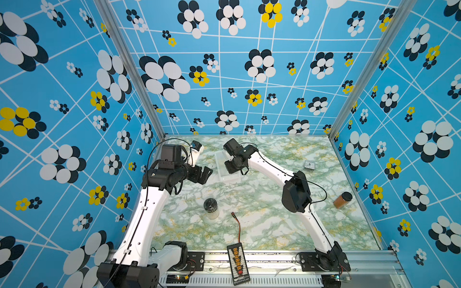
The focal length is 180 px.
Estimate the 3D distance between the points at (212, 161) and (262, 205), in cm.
39.1
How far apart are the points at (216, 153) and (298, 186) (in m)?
0.530
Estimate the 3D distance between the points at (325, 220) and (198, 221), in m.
0.620
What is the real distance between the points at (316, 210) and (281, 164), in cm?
31.4
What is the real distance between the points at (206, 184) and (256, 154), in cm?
41.9
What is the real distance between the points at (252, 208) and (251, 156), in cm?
34.9
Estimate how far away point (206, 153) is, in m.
1.136
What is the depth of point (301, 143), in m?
1.182
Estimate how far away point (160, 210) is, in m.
0.476
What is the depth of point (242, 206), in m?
0.909
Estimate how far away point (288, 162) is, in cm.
108.5
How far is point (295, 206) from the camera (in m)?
0.593
